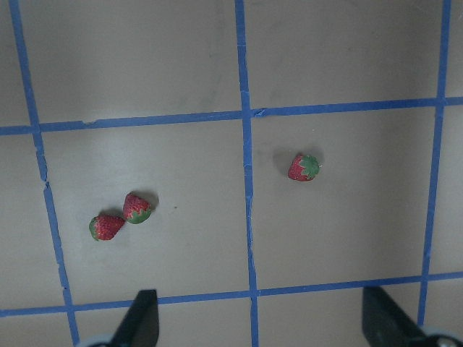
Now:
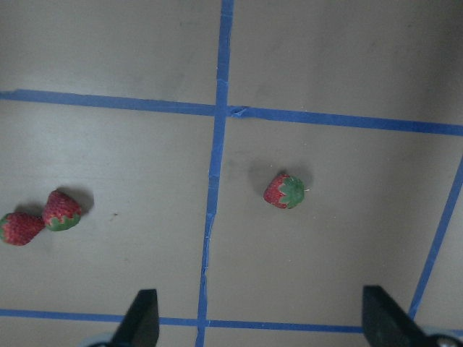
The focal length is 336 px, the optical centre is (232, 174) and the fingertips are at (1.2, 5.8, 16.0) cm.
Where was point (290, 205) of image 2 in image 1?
[310, 176]
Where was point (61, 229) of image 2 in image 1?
[138, 222]
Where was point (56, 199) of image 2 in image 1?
[132, 198]
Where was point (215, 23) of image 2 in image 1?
[234, 52]
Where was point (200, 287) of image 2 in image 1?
[248, 261]
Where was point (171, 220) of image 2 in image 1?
[219, 206]
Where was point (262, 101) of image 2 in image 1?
[276, 102]
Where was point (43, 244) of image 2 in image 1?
[125, 237]
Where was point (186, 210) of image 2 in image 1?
[229, 195]
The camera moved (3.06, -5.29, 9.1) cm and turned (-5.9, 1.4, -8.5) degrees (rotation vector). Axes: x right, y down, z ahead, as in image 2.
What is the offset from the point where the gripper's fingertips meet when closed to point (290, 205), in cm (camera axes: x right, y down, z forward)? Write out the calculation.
In image 1: (310, 176)
Lens distortion: small
Corrected for the turn = (310, 176) rotated by (5.9, -1.4, 8.5) degrees = (303, 152)
Shift in y = 152 − 205 = -53 px
Pixels from centre = 152 − 174 = -22 px
Depth = (focal length × move down − pixels from centre × move ahead) / shift = (336 × (-5.29) − (-22) × 9.1) / (-53) = (-1777.44 − (-200.2)) / (-53) = -1577.24 / (-53) = 29.8 cm
Right of the camera = (x − centre x) × depth / focal length = (290 − 232) × 29.8 / 336 = 5.1 cm
Down from the camera = (y − centre y) × depth / focal length = (205 − 174) × 29.8 / 336 = 2.7 cm
From the fingertips = (right, down, depth) − fingertips = (5.1, 2.7, 29.8) − (1.2, 5.8, 16.0) = (3.9, -3.1, 13.8) cm
If I closed now, would that point be between the fingertips? no
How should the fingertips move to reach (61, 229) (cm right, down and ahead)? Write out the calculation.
In image 1: (138, 222)
Lens distortion: small
Corrected for the turn = (138, 222) rotated by (5.9, -1.4, 8.5) degrees = (126, 172)
Shift in x = 126 − 61 = 65 px
Pixels from centre = 126 − 232 = -106 px
Depth = (focal length × move right − pixels from centre × move ahead) / shift = (336 × 3.06 − (-106) × 9.1) / 65 = (1028.16 − (-964.6)) / 65 = 1992.76 / 65 = 30.7 cm
Right of the camera = (x − centre x) × depth / focal length = (61 − 232) × 30.7 / 336 = -15.6 cm
Down from the camera = (y − centre y) × depth / focal length = (229 − 174) × 30.7 / 336 = 5.0 cm
From the fingertips = (right, down, depth) − fingertips = (-15.6, 5.0, 30.7) − (1.2, 5.8, 16.0) = (-16.8, -0.8, 14.7) cm
If I closed now, would that point be between the fingertips? no
